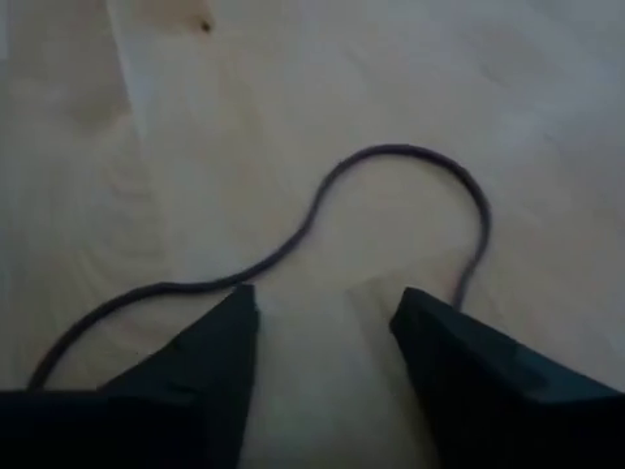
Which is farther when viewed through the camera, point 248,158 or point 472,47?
point 472,47

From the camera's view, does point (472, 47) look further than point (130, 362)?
Yes

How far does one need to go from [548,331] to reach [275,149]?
0.082m

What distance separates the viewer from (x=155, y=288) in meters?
0.097

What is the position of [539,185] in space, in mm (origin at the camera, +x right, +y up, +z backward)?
(62, 13, -120)

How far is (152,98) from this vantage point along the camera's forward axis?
125 millimetres

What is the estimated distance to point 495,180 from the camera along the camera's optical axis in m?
0.121

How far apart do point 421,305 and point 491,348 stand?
0.072 ft

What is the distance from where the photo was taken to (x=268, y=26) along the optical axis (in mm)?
140

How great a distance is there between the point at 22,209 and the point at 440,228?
0.360 feet

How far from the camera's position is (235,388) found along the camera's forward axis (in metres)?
0.078

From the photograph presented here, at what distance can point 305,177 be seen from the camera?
0.113 meters

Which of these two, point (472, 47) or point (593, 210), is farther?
point (472, 47)

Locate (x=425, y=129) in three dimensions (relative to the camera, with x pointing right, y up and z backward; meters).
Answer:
(0.032, 0.030, -0.125)

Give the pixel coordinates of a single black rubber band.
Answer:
[393, 150]

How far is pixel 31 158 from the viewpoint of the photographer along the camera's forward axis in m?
0.113

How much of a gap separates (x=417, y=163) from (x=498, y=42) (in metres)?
0.064

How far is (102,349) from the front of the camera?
91 millimetres
